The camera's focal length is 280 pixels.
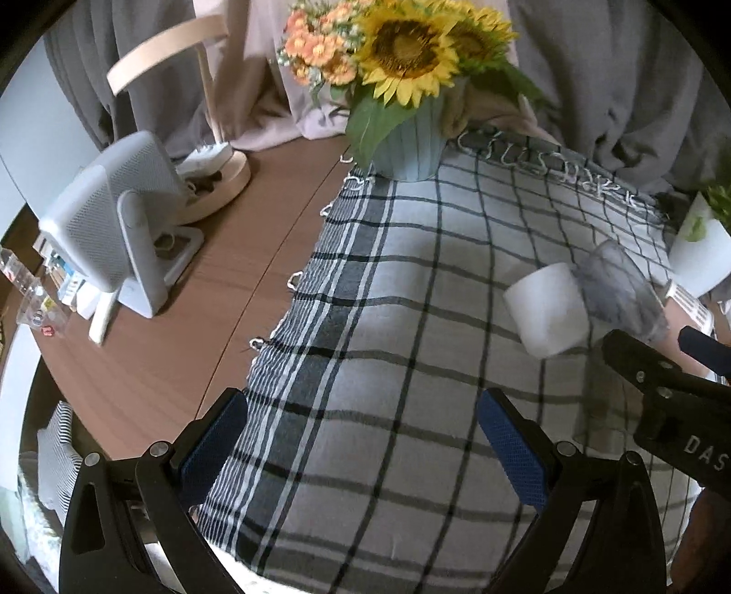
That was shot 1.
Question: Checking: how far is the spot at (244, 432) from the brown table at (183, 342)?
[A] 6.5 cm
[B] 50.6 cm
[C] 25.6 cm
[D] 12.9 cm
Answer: D

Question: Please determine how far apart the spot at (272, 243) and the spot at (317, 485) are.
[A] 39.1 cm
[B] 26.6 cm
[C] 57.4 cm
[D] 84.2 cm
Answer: B

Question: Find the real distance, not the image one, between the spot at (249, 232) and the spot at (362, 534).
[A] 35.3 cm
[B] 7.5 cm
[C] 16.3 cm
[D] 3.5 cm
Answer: A

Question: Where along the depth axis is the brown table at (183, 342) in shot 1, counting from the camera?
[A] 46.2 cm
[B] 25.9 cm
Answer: B

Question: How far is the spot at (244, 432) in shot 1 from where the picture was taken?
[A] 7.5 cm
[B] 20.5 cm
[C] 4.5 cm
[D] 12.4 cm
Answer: B

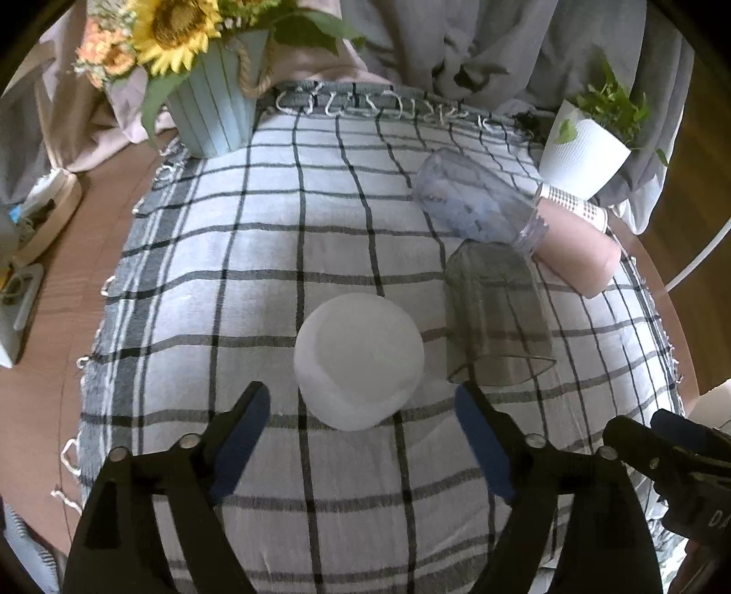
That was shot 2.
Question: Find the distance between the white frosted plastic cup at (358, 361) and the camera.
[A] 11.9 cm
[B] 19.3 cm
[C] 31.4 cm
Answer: A

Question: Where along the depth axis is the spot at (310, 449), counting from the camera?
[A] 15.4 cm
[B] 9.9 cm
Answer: A

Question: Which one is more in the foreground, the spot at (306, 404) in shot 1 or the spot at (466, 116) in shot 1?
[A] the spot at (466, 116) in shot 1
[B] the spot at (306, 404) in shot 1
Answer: B

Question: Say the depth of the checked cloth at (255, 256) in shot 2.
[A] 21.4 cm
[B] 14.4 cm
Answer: A

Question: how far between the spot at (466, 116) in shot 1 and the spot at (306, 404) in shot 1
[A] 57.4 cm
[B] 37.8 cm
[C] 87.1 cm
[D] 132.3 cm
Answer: B

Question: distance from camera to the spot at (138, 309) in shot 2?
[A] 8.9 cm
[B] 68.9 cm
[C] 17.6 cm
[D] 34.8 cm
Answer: C

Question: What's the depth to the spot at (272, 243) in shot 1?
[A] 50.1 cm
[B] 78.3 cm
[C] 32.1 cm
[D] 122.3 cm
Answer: C

